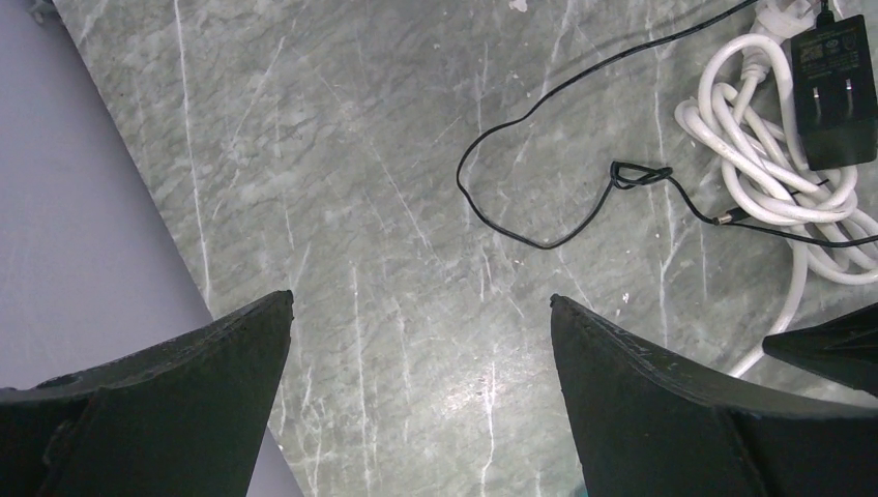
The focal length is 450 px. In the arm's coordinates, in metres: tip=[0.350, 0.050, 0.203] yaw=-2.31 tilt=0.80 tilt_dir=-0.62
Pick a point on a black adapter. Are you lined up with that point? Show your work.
Black adapter: pixel (833, 78)
Where the gripper would land if it went straight down: (461, 251)
Offset right in the image ≈ 0.213 m
Offset up in the image ≈ 0.108 m
Image right, in the arm's axes = (cos(yaw), sin(yaw)) = (cos(-2.31), sin(-2.31)) = (-0.674, -0.739)
Image up, in the arm's axes = (-sin(yaw), cos(yaw)) = (0.739, -0.674)
Move = offset right × image right + offset up × image up = 0.213 × (-0.674, -0.739) + 0.108 × (0.739, -0.674) = (-0.064, -0.230) m
New position = tip + move = (0.350, 0.050) + (-0.064, -0.230) = (0.286, -0.180) m
Distance to move = √((-0.064)² + (-0.230)²) = 0.239 m
Lined up (within 0.02 m)? 0.239 ≥ 0.02, so no
